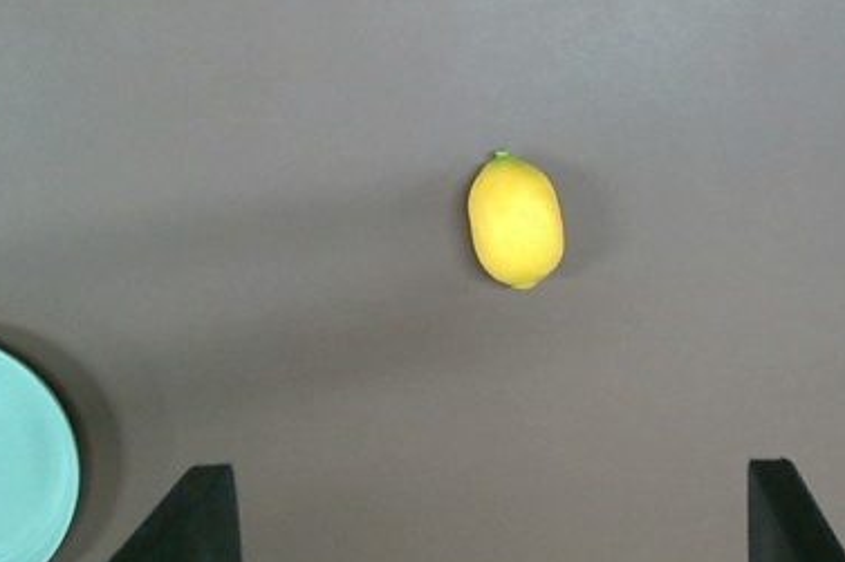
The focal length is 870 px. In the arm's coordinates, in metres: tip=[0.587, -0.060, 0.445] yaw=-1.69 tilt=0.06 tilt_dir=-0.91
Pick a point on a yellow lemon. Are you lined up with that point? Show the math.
Yellow lemon: at (516, 222)
Going straight down, the gripper lands at: (503, 207)
Offset right in the image: about 0.008 m
Offset up in the image: about -0.009 m
Image right, in the arm's axes = (cos(yaw), sin(yaw)) = (cos(-1.69), sin(-1.69)) = (-0.119, -0.993)
Image up, in the arm's axes = (-sin(yaw), cos(yaw)) = (0.993, -0.119)
Move = offset right * image right + offset up * image up = 0.008 * (-0.119, -0.993) + (-0.009) * (0.993, -0.119) = (-0.010, -0.007) m
Goal = tip + move = (0.587, -0.060) + (-0.010, -0.007) = (0.577, -0.067) m
Distance to move = sqrt((-0.010)^2 + (-0.007)^2) = 0.012 m
Lined up (within 0.02 m)? 0.012 < 0.02, so yes
